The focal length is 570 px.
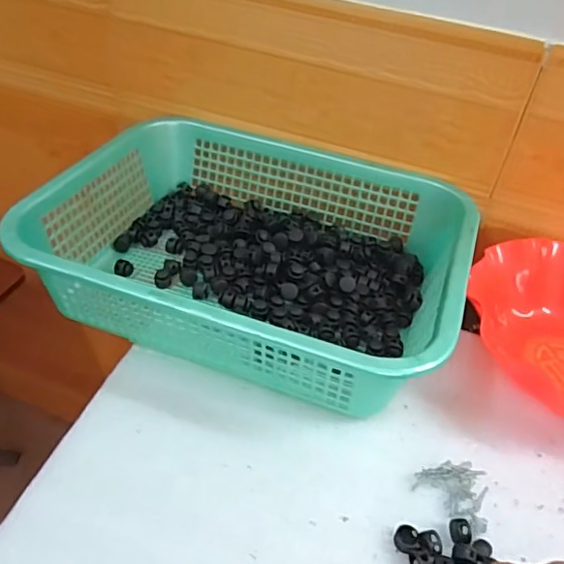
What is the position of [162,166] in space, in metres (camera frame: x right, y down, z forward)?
(-0.142, -0.137, 0.675)

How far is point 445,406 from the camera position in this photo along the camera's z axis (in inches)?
19.89

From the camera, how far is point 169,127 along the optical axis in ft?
2.13

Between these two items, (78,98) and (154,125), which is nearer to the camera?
(154,125)

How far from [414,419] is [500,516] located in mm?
98

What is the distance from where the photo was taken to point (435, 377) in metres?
0.53

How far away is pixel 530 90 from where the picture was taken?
535 millimetres

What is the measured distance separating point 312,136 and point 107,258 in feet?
0.88

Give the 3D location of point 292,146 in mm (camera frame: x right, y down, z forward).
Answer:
(11, -153, 645)

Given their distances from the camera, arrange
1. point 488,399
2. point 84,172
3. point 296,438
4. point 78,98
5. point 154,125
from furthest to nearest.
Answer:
point 78,98 > point 154,125 > point 84,172 > point 488,399 > point 296,438

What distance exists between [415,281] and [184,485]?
12.43 inches

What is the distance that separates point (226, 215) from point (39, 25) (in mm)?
325

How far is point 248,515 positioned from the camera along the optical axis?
16.36 inches

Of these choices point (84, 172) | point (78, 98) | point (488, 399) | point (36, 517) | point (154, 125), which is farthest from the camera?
point (78, 98)

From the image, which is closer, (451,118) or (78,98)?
(451,118)

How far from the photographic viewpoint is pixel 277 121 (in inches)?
26.28

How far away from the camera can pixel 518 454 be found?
0.47m

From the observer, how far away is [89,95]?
0.72 meters

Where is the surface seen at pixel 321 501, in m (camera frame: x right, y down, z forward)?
(0.029, 0.164, 0.428)

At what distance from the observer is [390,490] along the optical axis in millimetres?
440

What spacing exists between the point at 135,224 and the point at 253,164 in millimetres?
154

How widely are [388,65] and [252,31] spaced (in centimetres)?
15.0

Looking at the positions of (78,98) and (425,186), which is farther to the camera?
(78,98)
